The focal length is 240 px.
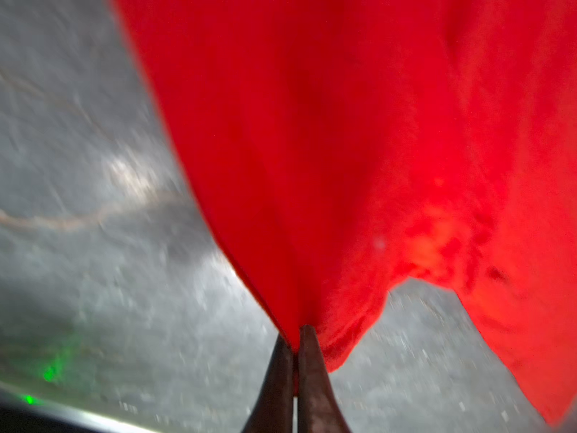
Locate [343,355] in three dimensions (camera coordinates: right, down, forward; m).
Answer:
(0.037, 0.088, 0.166)

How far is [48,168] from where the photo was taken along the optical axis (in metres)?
0.090

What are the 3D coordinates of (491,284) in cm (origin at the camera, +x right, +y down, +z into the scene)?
(15.1, 4.7, 17.6)

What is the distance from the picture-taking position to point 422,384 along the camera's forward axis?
0.210m

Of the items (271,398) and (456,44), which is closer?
(271,398)

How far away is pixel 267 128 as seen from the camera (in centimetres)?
10.2

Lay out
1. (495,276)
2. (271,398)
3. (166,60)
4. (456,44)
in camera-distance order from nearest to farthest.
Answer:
(271,398), (166,60), (456,44), (495,276)

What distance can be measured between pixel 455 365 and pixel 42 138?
11.99 inches

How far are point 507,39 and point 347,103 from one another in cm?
8.9

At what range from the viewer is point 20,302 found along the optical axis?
0.105 metres

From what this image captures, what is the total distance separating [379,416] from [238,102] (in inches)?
9.87

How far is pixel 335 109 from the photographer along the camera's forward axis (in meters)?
0.104

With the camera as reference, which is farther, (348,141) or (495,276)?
(495,276)

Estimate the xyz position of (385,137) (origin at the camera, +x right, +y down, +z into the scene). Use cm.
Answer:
(4.7, -3.6, 11.4)

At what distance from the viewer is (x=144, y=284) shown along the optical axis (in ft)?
0.378

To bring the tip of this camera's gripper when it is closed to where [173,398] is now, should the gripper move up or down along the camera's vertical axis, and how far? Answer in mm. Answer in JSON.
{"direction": "down", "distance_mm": 49}

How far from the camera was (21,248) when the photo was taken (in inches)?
3.85

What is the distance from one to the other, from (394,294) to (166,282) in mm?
136

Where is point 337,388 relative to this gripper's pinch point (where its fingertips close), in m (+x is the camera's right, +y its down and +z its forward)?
(0.033, 0.070, 0.084)

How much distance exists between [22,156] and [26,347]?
8.0 cm

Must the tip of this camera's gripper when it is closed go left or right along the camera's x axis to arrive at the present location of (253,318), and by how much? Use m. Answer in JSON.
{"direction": "left", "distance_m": 0.022}

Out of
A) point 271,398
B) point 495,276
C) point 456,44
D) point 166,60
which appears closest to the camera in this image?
point 271,398

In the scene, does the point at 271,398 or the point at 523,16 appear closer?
the point at 271,398

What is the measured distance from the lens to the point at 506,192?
14.7 cm

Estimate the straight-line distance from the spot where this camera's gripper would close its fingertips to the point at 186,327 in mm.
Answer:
64

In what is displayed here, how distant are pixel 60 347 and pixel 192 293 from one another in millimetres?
60

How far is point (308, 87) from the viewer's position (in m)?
0.099
